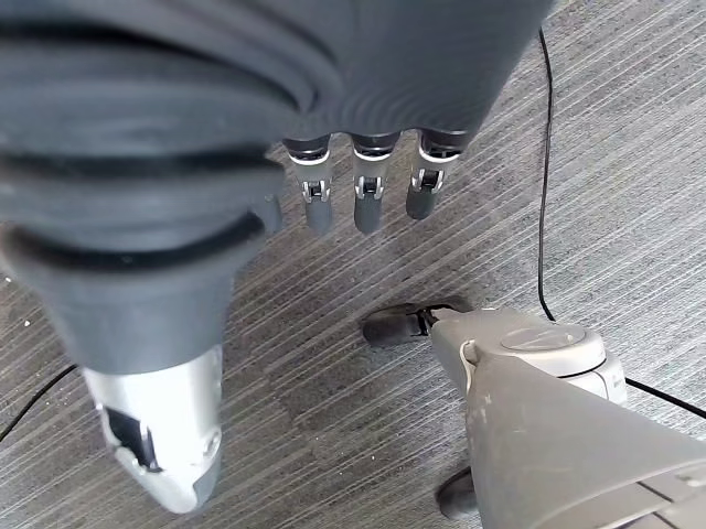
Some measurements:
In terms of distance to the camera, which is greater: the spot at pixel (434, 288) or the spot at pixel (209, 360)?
The spot at pixel (434, 288)
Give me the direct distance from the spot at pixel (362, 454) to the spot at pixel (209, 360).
Roughly 0.637 m
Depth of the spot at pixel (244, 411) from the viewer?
Roughly 0.656 m
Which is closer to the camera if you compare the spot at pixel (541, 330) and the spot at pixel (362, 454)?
The spot at pixel (541, 330)
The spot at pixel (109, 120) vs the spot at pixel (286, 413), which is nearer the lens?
The spot at pixel (109, 120)
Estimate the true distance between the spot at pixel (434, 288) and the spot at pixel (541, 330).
Roughly 0.325 m
